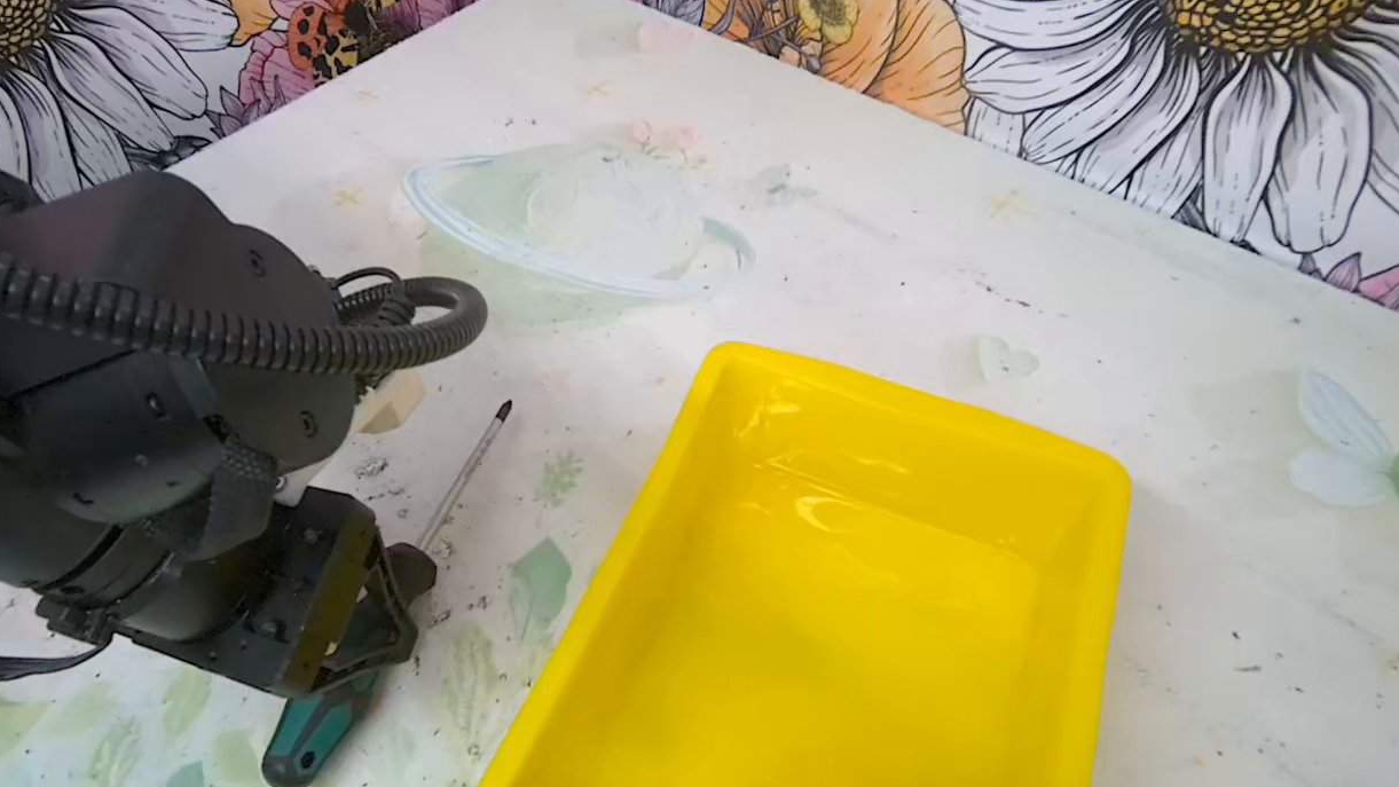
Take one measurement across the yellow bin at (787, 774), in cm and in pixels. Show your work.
Real size ≈ 18.5 cm
Edges: (533, 692), (1091, 772)
Size in pixels = √((1091 − 533)² + (772 − 692)²) = 564 px
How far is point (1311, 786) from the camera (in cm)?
30.7
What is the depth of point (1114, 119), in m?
0.514
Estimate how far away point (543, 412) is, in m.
0.446
